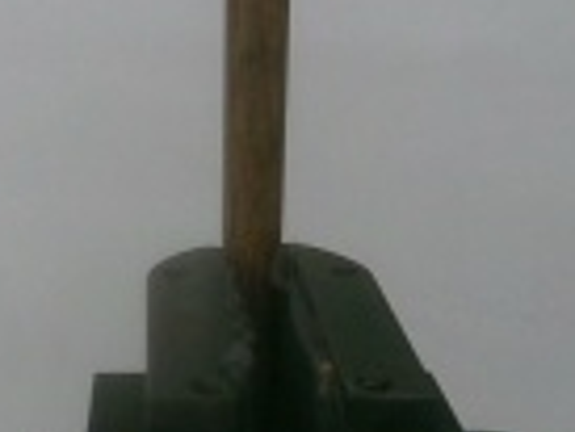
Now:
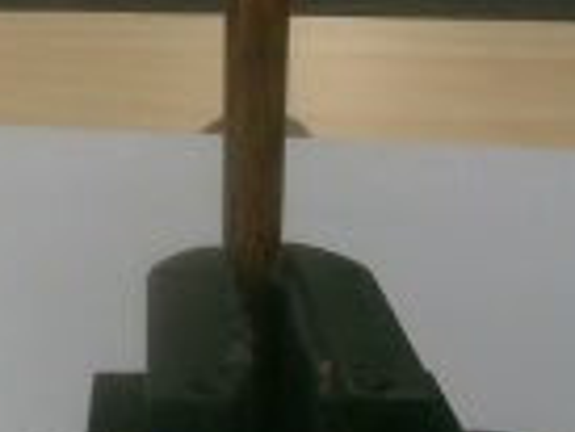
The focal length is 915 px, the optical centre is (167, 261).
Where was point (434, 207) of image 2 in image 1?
out of view
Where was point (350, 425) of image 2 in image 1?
on the gripper
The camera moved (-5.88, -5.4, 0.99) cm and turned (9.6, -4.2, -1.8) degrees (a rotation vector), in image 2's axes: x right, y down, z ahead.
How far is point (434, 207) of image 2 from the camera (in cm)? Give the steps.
In image 1: out of view, so can't triangulate
Depth by eye ≈ 31.2 cm
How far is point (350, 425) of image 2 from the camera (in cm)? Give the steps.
In image 1: it moves with the camera, so can't triangulate
Depth by eye ≈ 7.4 cm
